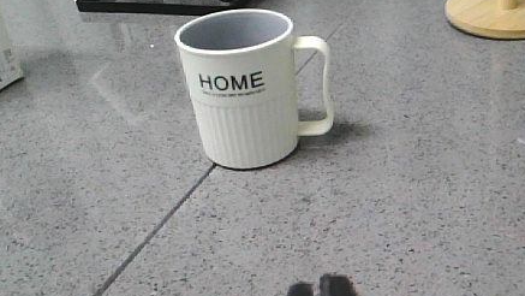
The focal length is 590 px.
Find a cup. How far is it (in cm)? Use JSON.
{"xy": [238, 63], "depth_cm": 37.6}
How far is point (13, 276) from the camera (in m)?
0.36
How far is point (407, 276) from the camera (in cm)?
33.0
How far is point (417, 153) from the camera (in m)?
0.43
